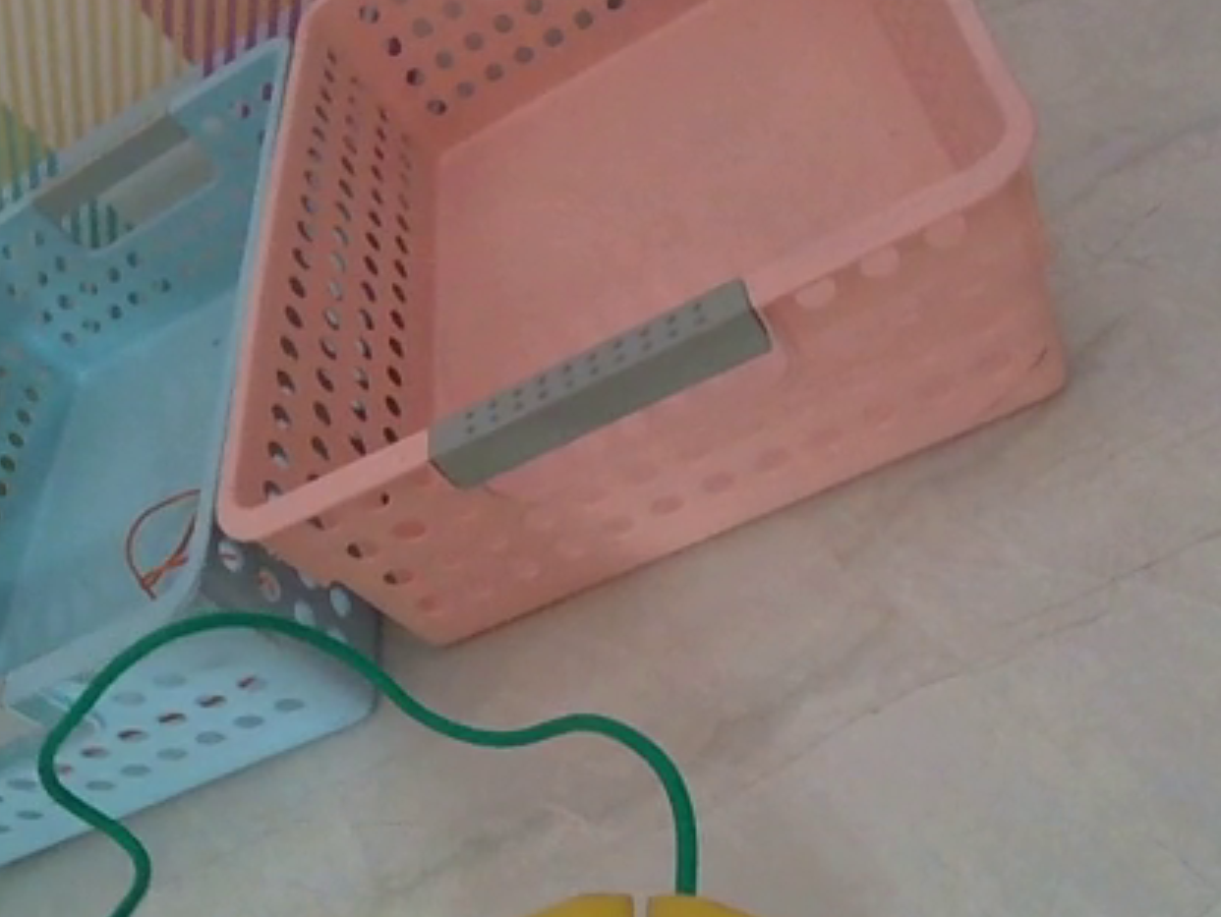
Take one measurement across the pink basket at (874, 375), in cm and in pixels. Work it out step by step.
Actual span ≈ 21.1 cm
Edge pixels: (243, 349), (990, 41)
Span in pixels = √((990 − 243)² + (349 − 41)²) = 808 px
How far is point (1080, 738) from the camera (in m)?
0.24
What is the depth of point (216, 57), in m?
0.52
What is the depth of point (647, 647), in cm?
31.0
